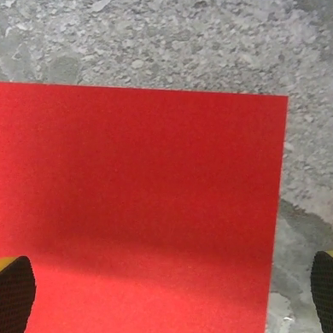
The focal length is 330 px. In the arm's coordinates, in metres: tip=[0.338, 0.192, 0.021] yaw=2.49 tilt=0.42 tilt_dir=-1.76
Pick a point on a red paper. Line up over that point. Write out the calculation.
Red paper: pixel (90, 178)
Spot straight below the gripper: (176, 258)
Gap right in the image ≈ -0.026 m
Gap up in the image ≈ 0.024 m
Image right, in the arm's axes = (cos(yaw), sin(yaw)) = (cos(2.49), sin(2.49)) = (-0.795, 0.606)
Image up, in the arm's axes = (-sin(yaw), cos(yaw)) = (-0.606, -0.795)
Move = gap right × image right + gap up × image up = -0.026 × (-0.795, 0.606) + 0.024 × (-0.606, -0.795) = (0.006, -0.035) m
Target = tip + move = (0.338, 0.192) + (0.006, -0.035) = (0.344, 0.157) m
Distance to move = √(0.006² + (-0.035)²) = 0.036 m
Lined up already (within 0.02 m)? 0.036 ≥ 0.02, so no
